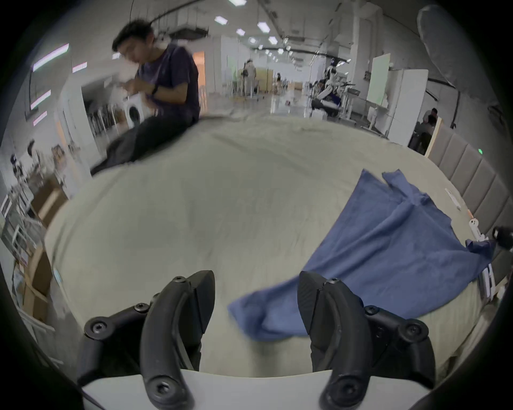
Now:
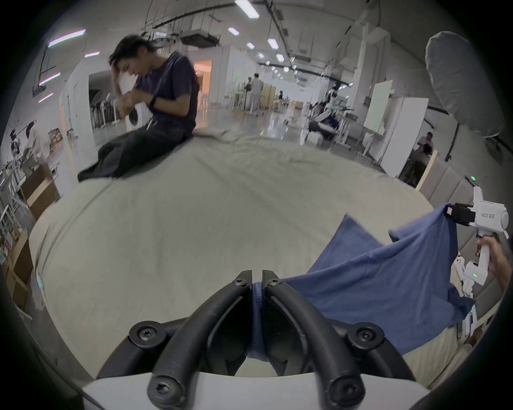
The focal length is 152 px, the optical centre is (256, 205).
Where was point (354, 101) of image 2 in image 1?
[354, 76]
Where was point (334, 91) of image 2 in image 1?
[333, 68]
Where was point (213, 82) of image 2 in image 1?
[208, 73]
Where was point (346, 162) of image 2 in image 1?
[355, 131]
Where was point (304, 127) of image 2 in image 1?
[307, 106]
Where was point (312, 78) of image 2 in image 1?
[308, 58]
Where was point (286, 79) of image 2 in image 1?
[282, 61]
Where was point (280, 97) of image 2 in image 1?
[278, 79]
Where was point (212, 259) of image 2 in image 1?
[247, 211]
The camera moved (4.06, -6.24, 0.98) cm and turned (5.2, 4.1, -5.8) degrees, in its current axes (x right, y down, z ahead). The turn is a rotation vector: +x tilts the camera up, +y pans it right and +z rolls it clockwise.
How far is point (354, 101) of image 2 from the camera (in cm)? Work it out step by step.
Same point in image 1: (354, 76)
Lens distortion: too large to triangulate
Depth ≈ 367.3 cm
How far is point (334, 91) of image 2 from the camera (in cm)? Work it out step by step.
Same point in image 1: (333, 68)
Lens distortion: too large to triangulate
Depth ≈ 266.9 cm
